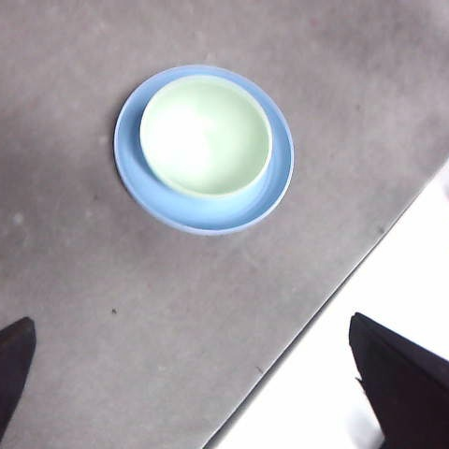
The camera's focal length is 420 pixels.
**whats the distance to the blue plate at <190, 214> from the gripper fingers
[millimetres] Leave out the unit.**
342

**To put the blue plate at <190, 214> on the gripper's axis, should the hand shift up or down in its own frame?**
down

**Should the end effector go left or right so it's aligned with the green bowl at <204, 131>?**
right

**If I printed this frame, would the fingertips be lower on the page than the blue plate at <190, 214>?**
yes

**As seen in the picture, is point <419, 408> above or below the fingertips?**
below

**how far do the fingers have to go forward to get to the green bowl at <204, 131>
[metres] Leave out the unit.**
0.396

